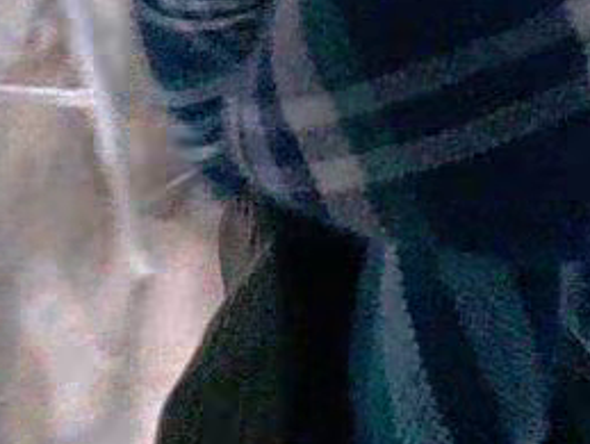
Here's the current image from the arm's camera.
depth to the spot at 121,276 (centimetres):
88.0
nearer to lens (the spot at 340,401 / the spot at 162,340):
spot at 340,401
lens-to-spot at 7,74 distance (centimetres):
100.8
